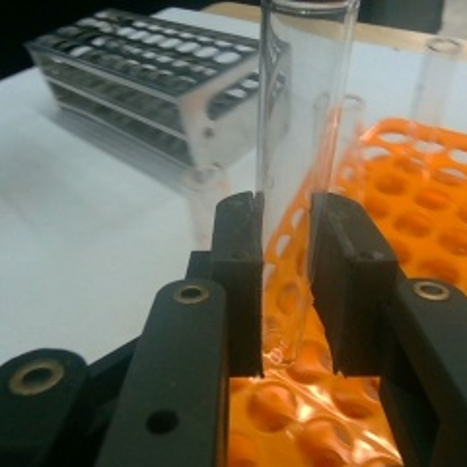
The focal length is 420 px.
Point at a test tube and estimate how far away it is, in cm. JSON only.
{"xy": [442, 53], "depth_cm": 19.1}
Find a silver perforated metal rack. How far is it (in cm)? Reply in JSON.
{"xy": [156, 74], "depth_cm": 31.5}
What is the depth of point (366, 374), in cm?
8.4
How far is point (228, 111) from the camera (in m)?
0.321
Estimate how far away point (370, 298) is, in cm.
7.9
